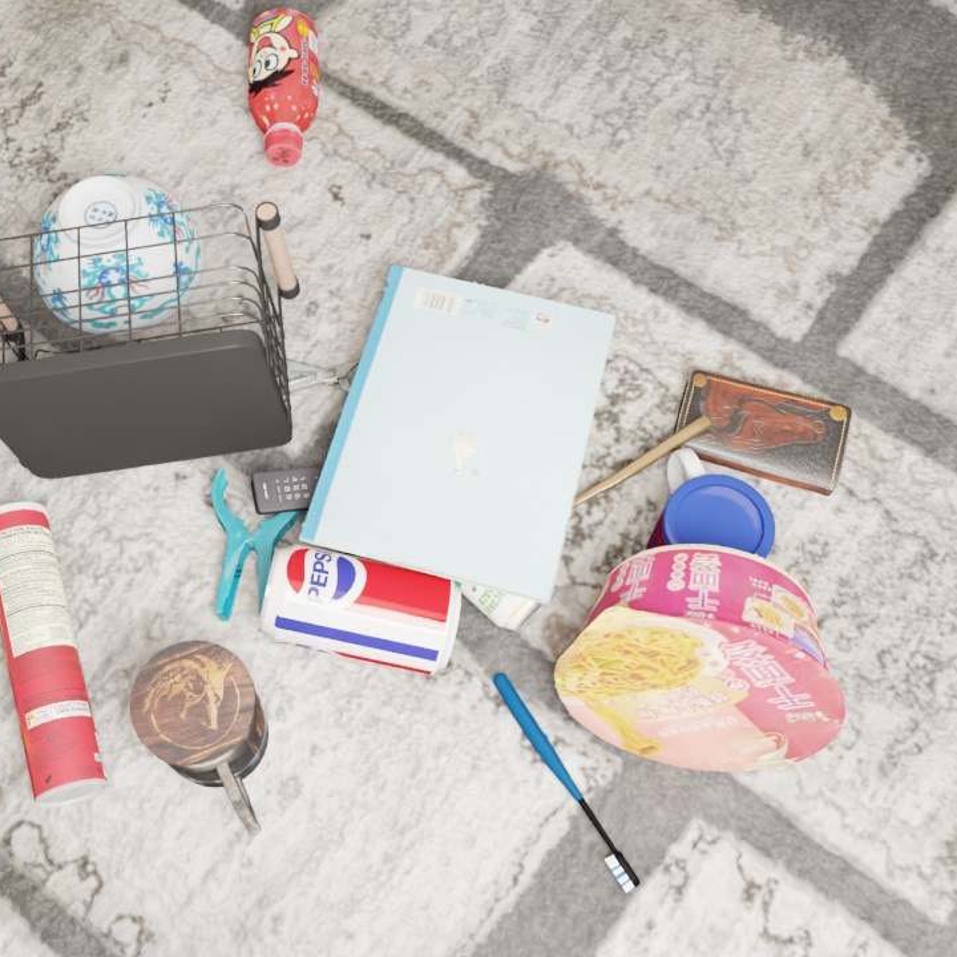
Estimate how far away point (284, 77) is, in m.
1.022
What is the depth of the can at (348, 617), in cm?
85.4
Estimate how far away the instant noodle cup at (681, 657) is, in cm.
79.7
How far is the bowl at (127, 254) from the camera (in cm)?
99.7
